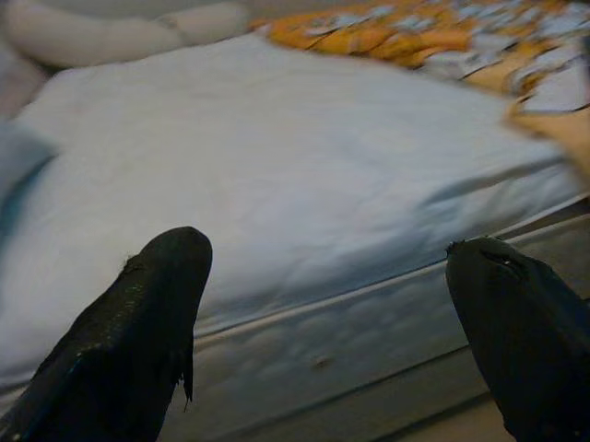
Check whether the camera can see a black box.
No
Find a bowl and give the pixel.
Bowl not found
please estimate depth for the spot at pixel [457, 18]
About 1180 mm
